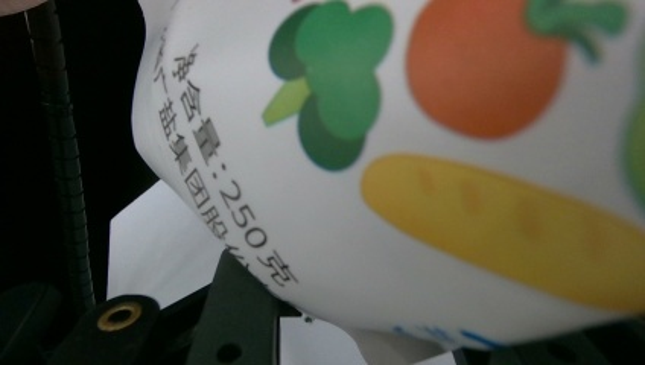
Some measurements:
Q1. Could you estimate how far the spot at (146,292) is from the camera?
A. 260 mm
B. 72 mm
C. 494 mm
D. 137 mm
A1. A

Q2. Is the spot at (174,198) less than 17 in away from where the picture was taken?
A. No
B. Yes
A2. B

